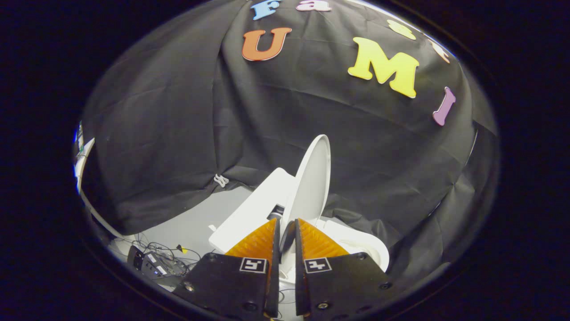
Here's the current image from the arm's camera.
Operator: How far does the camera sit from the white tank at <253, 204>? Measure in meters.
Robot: 0.350
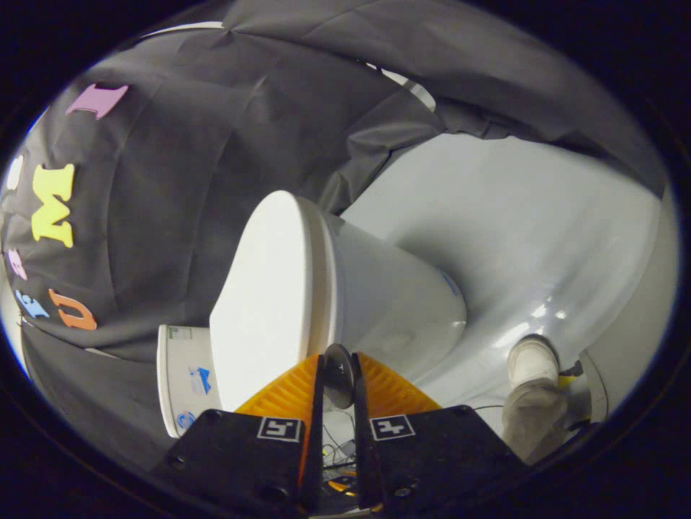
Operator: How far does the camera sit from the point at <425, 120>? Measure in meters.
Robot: 0.514
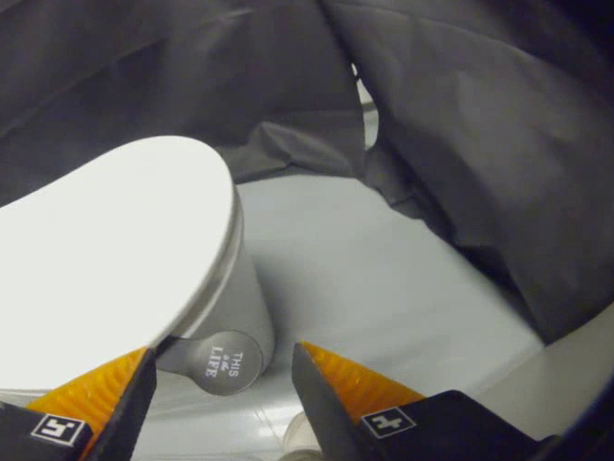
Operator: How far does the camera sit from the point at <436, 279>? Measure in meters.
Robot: 0.508
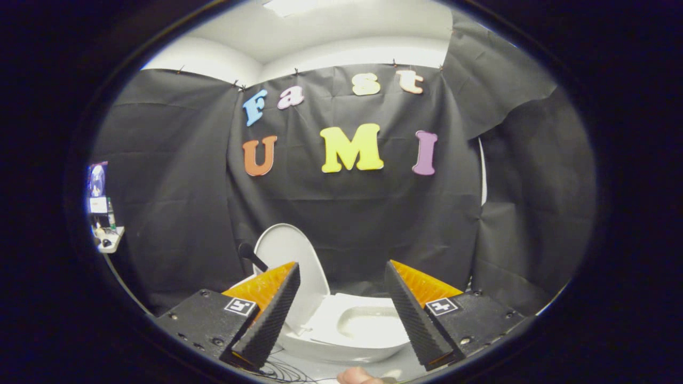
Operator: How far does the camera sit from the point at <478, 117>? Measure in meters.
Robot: 0.586
